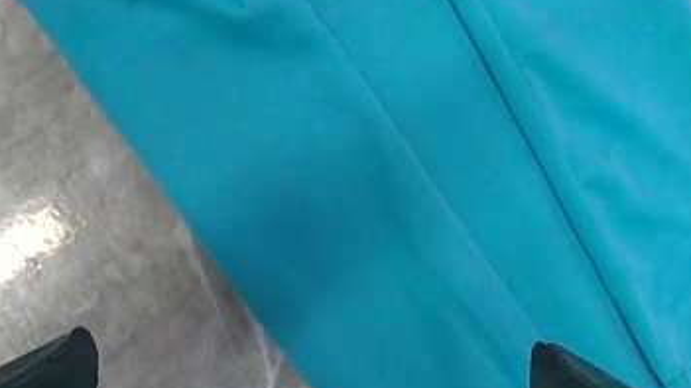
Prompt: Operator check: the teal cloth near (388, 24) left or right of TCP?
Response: right

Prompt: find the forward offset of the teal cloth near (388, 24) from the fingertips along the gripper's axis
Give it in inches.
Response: 7 inches

